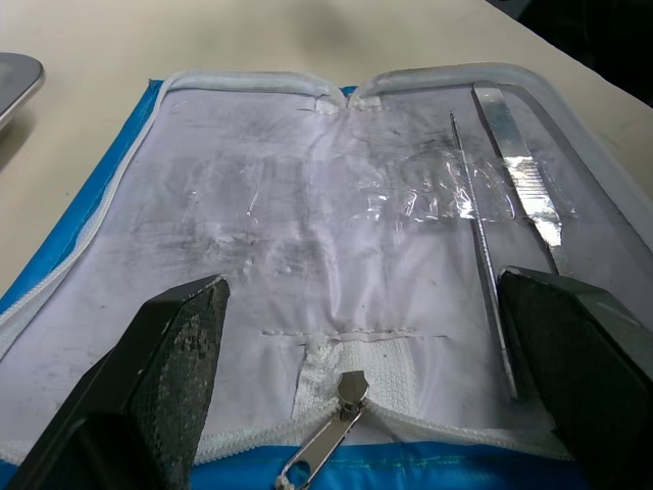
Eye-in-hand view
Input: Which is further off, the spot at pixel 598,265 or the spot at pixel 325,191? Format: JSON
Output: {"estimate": "spot at pixel 325,191"}
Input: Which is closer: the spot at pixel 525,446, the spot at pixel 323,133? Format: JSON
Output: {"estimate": "spot at pixel 525,446"}
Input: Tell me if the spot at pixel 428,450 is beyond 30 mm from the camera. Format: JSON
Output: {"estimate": true}
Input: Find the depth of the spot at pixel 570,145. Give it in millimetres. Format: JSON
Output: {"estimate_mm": 143}
